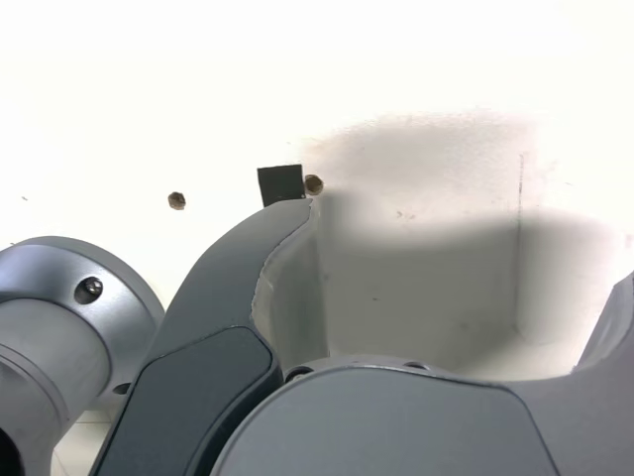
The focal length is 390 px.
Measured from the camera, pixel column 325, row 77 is 15.4cm away.
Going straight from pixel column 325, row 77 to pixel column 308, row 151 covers 3.0cm.
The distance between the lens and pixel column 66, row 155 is 17.8cm.
